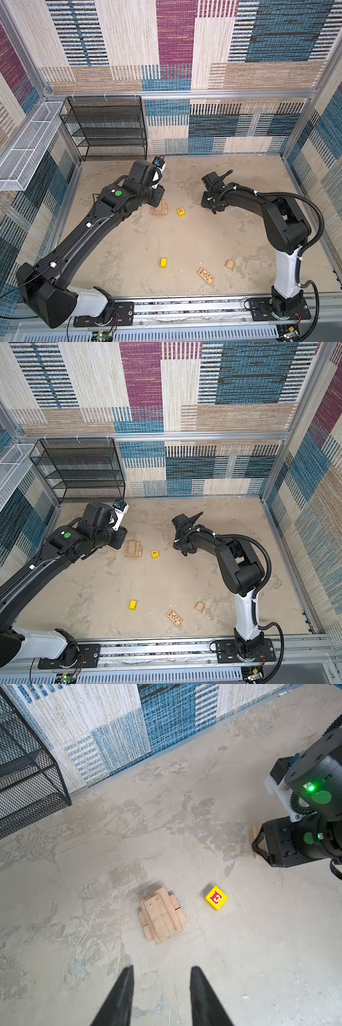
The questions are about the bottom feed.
**Question:** How much space is there between your fingertips and the tower seen at <162, 918>? Give it in cm. Number only.
**Answer:** 20.9

